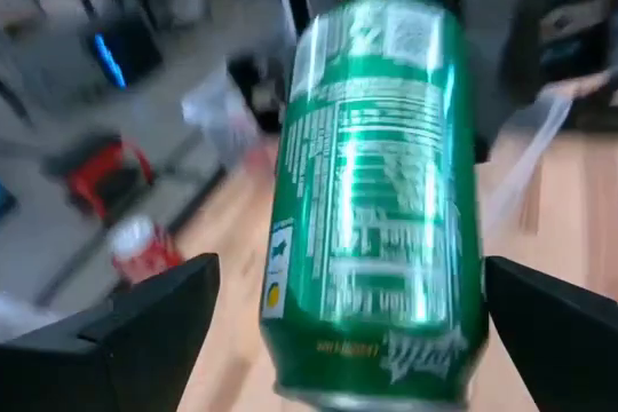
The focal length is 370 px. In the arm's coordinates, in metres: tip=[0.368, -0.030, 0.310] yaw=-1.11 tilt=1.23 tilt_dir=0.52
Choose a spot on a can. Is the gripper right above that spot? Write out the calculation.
Can: pixel (378, 206)
Going straight down, the gripper lands at: (352, 273)
Offset right in the picture ≈ 0.009 m
Offset up in the picture ≈ -0.003 m
Picture right, in the arm's axes = (cos(yaw), sin(yaw)) = (cos(-1.11), sin(-1.11)) = (0.445, -0.896)
Picture up, in the arm's axes = (-sin(yaw), cos(yaw)) = (0.896, 0.445)
Move = offset right * picture right + offset up * picture up = 0.009 * (0.445, -0.896) + (-0.003) * (0.896, 0.445) = (0.001, -0.009) m
Target = tip + move = (0.368, -0.030) + (0.001, -0.009) = (0.369, -0.039) m
Length of the move = sqrt(0.001^2 + (-0.009)^2) = 0.009 m
Lined up (within 0.02 m)? 0.009 < 0.02, so yes
